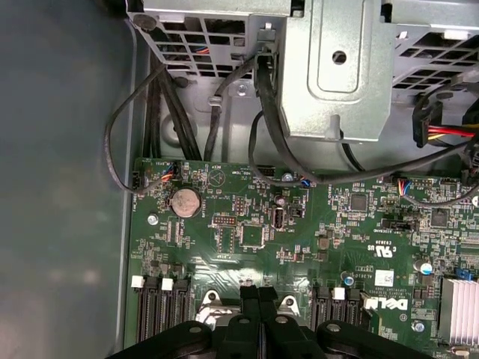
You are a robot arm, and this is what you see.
Tell me the width of the coin cell battery in the real world. A rough figure will do.
Answer:
22 millimetres
I need the actual distance from the coin cell battery at (185, 203) to the metal drive cage at (336, 67), not the on-screen one.
A: 55 millimetres
B: 85 millimetres
C: 36 millimetres
D: 129 millimetres
Answer:
D
